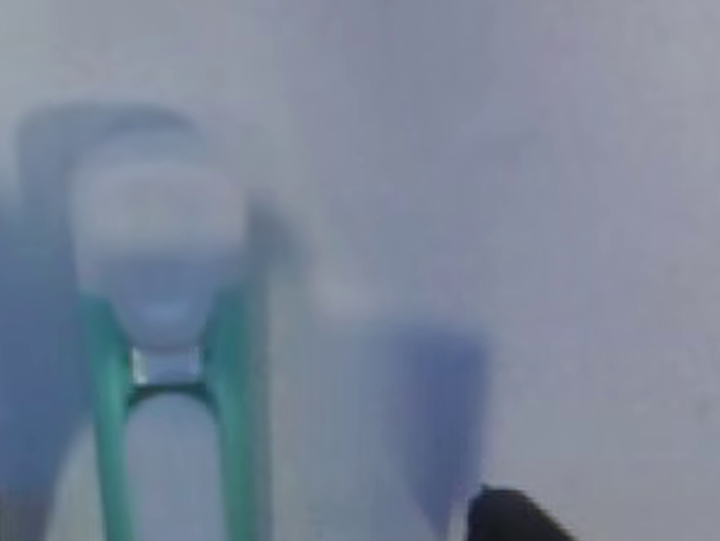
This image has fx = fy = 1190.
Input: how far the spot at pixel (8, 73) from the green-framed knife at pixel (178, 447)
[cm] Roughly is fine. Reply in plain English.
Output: The spot at pixel (8, 73) and the green-framed knife at pixel (178, 447) are 4 cm apart.
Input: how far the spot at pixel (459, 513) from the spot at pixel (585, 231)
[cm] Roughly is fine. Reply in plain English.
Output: The spot at pixel (459, 513) and the spot at pixel (585, 231) are 3 cm apart.
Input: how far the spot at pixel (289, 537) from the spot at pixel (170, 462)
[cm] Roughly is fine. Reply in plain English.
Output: The spot at pixel (289, 537) and the spot at pixel (170, 462) are 2 cm apart.
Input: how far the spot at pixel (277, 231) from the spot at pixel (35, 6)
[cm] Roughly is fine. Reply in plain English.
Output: The spot at pixel (277, 231) and the spot at pixel (35, 6) are 3 cm apart.
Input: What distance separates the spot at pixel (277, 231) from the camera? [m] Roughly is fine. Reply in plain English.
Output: The spot at pixel (277, 231) sits 0.11 m from the camera.
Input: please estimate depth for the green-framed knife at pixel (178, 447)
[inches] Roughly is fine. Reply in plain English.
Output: The depth of the green-framed knife at pixel (178, 447) is 4 in.
